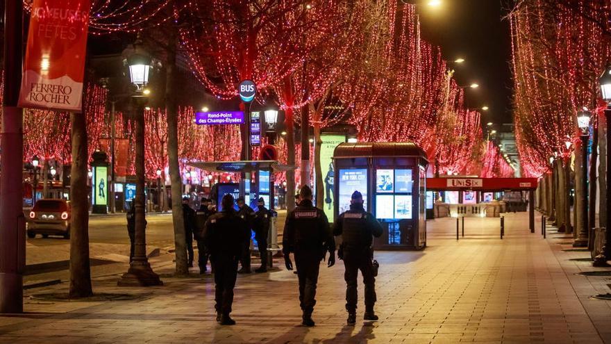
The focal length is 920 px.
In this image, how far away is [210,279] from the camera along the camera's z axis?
21734 millimetres

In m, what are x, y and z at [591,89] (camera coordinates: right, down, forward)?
(9.29, -2.68, 29.89)

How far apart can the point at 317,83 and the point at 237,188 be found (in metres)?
5.66

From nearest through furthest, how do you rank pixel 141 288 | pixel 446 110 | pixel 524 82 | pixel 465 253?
1. pixel 141 288
2. pixel 465 253
3. pixel 524 82
4. pixel 446 110

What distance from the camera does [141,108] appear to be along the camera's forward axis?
65.9 feet

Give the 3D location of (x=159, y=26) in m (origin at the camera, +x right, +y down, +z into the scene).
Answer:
(-3.42, -3.40, 21.58)

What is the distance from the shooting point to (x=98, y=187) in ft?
246

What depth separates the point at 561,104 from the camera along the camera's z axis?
40.2 metres

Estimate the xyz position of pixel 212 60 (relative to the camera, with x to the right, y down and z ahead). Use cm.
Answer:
(-418, -504, 4153)

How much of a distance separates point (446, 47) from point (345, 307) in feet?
206

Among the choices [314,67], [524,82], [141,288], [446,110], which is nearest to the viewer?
[141,288]

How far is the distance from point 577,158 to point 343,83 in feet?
38.4

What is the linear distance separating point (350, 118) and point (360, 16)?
11487mm

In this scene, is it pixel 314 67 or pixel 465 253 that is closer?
pixel 465 253

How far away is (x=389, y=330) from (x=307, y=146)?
70.7ft

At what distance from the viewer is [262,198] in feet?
81.2

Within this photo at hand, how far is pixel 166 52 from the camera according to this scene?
2289 centimetres

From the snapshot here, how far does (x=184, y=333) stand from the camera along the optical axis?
12.3m

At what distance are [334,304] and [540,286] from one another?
16.7 ft

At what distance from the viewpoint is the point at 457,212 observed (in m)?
72.8

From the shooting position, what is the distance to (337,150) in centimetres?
3133

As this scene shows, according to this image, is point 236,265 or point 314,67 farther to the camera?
point 314,67

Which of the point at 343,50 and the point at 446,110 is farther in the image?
the point at 446,110
